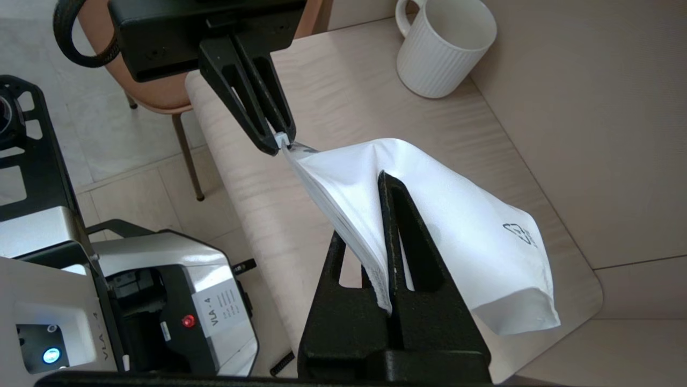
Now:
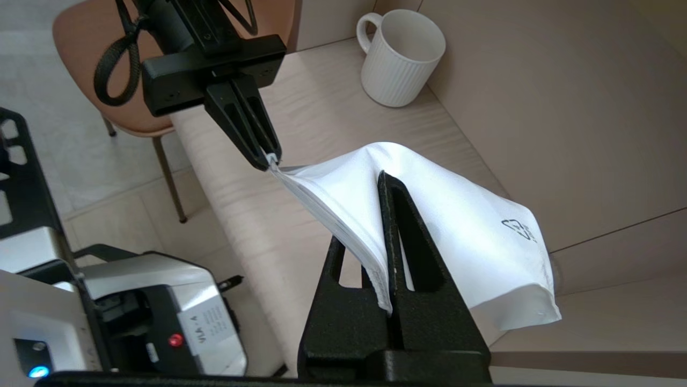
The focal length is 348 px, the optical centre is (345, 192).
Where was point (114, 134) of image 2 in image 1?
[134, 106]
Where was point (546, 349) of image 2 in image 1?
out of view
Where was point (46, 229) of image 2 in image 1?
[61, 208]
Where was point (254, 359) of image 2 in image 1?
[265, 342]
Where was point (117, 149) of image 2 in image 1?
[138, 122]
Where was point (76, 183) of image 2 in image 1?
[96, 155]
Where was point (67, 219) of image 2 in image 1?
[86, 191]
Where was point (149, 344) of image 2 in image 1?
[163, 323]
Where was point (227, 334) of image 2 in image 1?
[239, 318]
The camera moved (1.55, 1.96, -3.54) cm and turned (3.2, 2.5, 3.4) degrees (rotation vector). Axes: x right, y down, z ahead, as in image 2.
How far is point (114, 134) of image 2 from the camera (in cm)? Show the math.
Same point in image 1: (134, 106)
Lens distortion: small
Without the rotation = (134, 106) rotated by (-3.2, -2.5, -3.4) degrees = (111, 137)
Parallax in x = 111 - 114 = -3 px, too small to triangulate
Depth by eye: about 133.6 cm
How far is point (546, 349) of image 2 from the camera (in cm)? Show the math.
Same point in image 1: out of view, so can't triangulate
Depth by eye: about 28.5 cm
